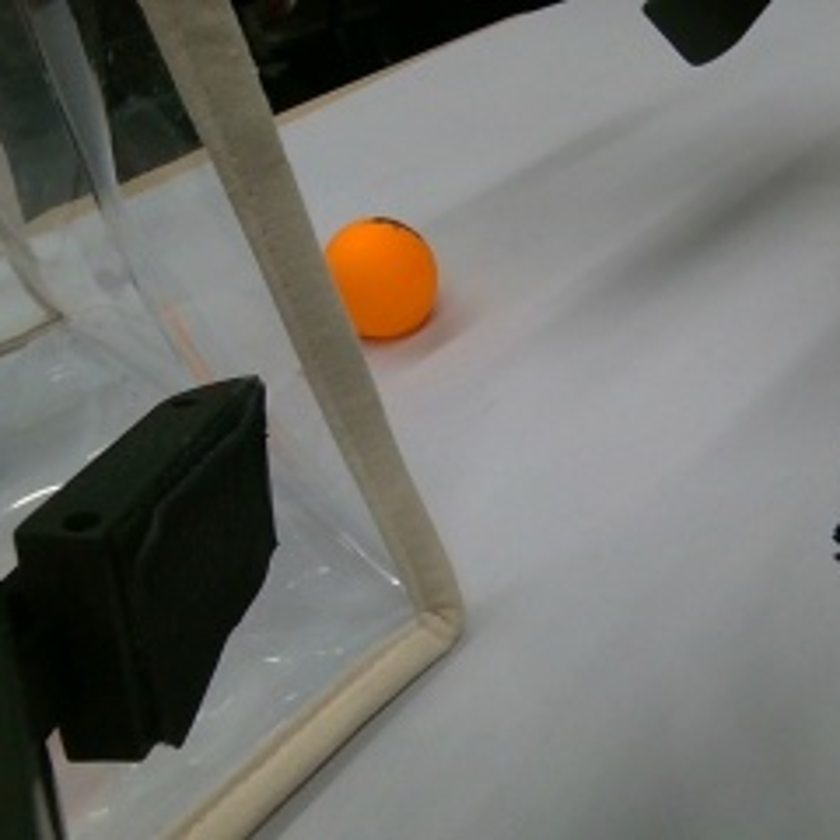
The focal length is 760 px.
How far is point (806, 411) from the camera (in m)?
0.206
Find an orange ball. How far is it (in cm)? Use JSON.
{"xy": [379, 260], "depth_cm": 24.4}
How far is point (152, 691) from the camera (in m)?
0.072
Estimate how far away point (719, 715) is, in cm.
14.5
